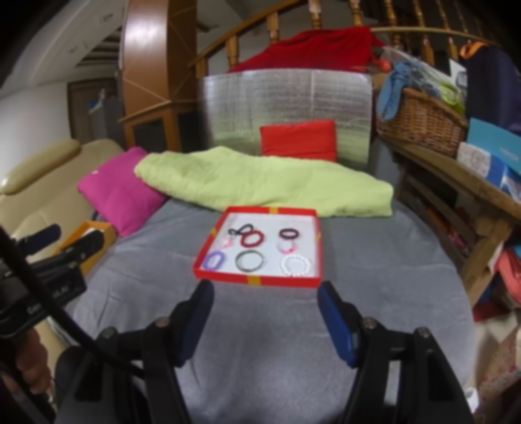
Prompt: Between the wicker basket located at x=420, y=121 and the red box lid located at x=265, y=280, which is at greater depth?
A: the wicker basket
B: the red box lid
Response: A

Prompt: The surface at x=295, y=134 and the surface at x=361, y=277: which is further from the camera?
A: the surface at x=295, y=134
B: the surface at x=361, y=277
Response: A

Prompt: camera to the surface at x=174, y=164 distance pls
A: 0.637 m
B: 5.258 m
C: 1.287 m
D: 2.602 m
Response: A

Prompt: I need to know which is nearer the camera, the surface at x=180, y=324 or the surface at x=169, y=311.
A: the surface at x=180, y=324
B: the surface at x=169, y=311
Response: A

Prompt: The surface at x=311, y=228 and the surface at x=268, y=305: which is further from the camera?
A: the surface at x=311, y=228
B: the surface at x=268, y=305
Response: A

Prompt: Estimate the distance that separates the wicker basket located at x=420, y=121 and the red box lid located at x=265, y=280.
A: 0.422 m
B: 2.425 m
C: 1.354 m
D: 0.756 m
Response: D

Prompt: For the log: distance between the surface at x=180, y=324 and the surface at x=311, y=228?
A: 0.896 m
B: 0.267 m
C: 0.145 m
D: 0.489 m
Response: D

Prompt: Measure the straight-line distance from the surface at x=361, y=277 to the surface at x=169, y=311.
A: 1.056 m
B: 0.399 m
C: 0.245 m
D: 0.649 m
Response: B

